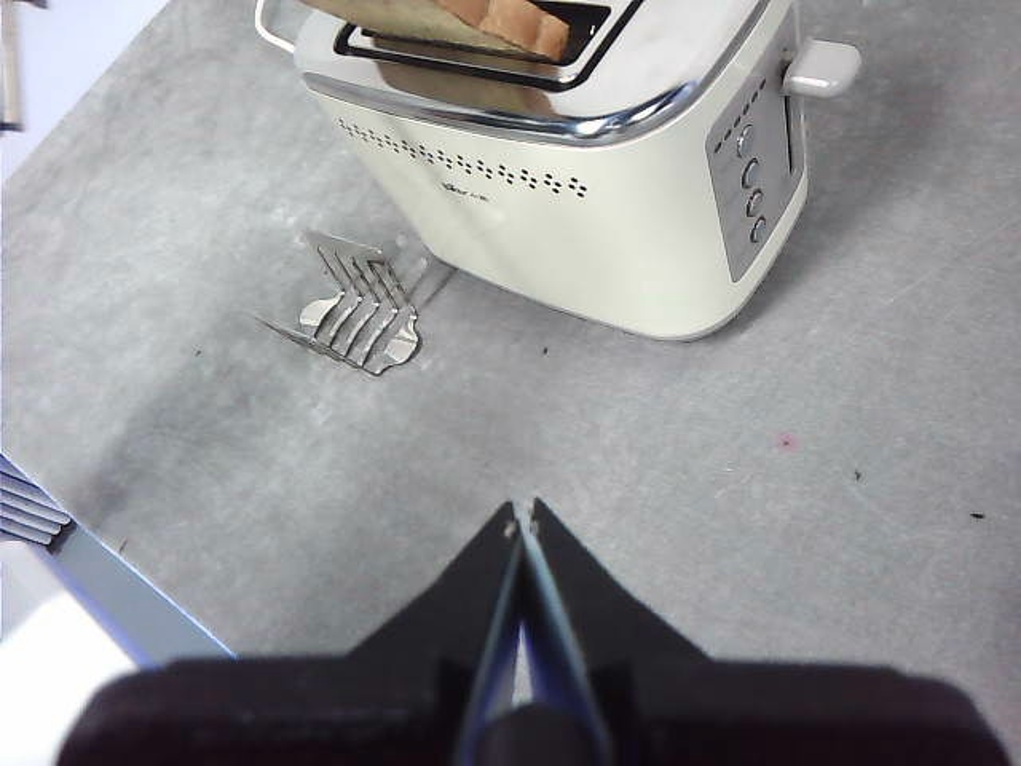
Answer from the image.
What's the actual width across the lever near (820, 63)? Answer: Around 2.8 cm across.
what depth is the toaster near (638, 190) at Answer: It's 30.9 cm away.
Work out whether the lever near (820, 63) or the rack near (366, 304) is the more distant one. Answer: The more distant is the rack.
